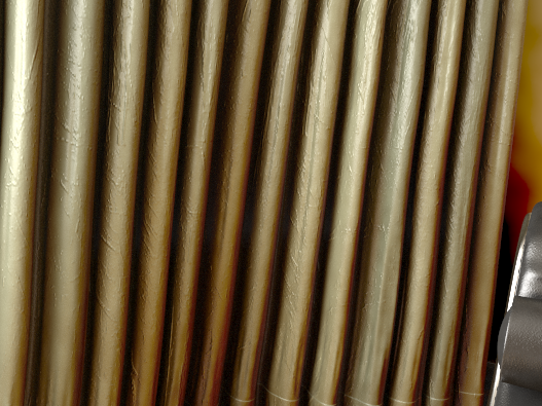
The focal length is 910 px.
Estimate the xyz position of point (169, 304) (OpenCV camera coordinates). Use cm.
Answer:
(-22, 22, 205)

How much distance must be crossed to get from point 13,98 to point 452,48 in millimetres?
982

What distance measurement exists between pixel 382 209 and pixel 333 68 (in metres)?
0.37

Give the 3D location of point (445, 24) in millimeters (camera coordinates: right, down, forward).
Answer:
(407, -415, 2065)

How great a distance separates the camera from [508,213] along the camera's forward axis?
8.16ft

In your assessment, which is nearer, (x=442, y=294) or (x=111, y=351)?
(x=111, y=351)

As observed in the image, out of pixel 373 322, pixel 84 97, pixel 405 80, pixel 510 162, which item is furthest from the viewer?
pixel 510 162

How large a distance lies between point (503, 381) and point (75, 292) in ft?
2.87

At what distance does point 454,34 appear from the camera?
2067 millimetres

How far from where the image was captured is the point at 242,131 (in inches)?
78.0

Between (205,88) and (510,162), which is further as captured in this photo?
(510,162)

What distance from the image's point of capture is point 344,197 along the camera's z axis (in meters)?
2.13

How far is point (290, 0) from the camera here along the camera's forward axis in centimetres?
195

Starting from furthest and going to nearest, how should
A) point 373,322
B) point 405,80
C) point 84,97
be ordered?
point 373,322 > point 405,80 > point 84,97

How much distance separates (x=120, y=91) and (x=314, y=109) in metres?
0.47

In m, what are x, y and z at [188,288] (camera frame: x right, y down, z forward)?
(-0.18, 0.18, 2.02)

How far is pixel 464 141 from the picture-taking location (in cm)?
217

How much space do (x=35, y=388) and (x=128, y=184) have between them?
1.49 ft

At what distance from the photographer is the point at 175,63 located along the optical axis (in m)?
1.83

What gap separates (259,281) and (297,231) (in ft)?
0.47

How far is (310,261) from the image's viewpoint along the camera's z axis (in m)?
2.15

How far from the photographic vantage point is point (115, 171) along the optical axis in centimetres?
183
